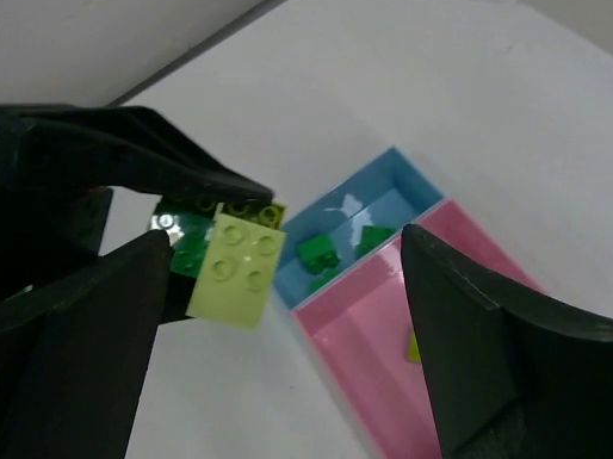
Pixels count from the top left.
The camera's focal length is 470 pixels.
Is the yellow-green lego @ (231, 289) sitting left or right of the pink tray @ (355, 322) in the photo?
[1] right
[2] left
Answer:
[2] left
For the yellow-green lego @ (231, 289) to reach the pink tray @ (355, 322), which depth direction relative to the camera is needed: farther or closer?
[1] farther
[2] closer
Answer:
[1] farther
Which side is the blue container @ (388, 193) on compared to the yellow-green lego @ (231, 289) in the image, right or left?
[1] right
[2] left
Answer:
[1] right
If the yellow-green lego @ (231, 289) were pushed to the blue container @ (388, 193), would it move closer to the viewer or farther from the viewer?
[1] farther
[2] closer
Answer:
[1] farther
Is the yellow-green lego @ (231, 289) less than 52 millimeters in width?
[1] Yes
[2] No
Answer:
[1] Yes
To be placed on the yellow-green lego @ (231, 289), does the blue container @ (388, 193) have to go down or up in the frame?
[1] down
[2] up
Answer:
[1] down
